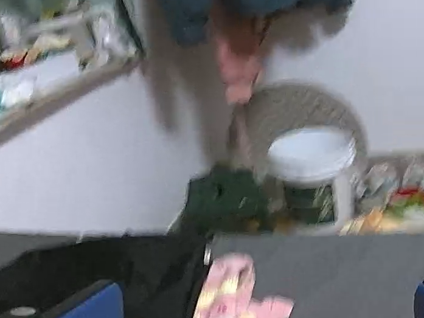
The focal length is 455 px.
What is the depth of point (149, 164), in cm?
114.9
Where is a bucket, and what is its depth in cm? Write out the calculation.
Position in the image: (309, 170)
Opposite edges: (274, 176), (351, 176)
Size in pixels = 351 - 274 = 77 px
Physical size ≈ 19.8 cm
Depth = focal length * physical size / size in pixels = 455 * 19.8 / 77 = 117.0 cm
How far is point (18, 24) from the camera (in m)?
0.995
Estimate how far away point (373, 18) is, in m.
1.281
